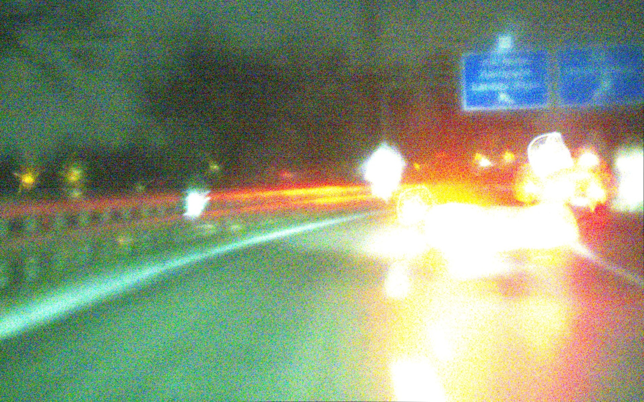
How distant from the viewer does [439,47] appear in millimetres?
60958

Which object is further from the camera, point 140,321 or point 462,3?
point 462,3

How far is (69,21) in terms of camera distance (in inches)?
970

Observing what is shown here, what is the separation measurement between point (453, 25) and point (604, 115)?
915 cm

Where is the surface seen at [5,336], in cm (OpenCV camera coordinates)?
(-298, 131, 1088)

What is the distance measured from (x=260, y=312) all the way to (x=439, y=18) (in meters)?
49.3

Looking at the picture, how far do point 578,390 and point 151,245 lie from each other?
15.8m

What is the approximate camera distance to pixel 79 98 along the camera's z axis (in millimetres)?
25598

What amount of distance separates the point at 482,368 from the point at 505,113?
171ft

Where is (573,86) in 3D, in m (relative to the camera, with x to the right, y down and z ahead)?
(13.20, -5.70, 59.73)

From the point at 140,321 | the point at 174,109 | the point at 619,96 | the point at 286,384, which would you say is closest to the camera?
the point at 286,384

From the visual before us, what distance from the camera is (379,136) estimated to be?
6203cm

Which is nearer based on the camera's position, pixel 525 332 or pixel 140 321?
pixel 525 332

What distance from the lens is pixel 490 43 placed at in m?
60.5

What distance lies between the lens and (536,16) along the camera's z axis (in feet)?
197

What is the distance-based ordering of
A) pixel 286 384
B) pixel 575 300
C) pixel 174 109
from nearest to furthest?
pixel 286 384, pixel 575 300, pixel 174 109

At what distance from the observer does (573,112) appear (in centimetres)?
5977

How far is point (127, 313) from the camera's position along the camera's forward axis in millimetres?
12734

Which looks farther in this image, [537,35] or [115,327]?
[537,35]

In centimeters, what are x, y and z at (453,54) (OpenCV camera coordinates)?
(707, -748, 6083)

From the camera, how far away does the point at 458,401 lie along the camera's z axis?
8.02 metres

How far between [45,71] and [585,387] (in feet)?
63.5

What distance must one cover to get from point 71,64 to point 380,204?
122 feet
